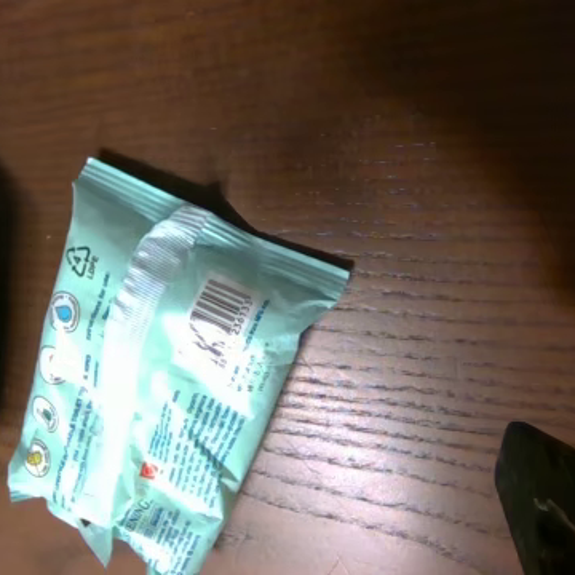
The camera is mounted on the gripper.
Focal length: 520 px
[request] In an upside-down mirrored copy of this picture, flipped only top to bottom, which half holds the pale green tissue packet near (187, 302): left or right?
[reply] Left
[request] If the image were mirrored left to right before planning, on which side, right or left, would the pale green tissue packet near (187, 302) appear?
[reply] Right
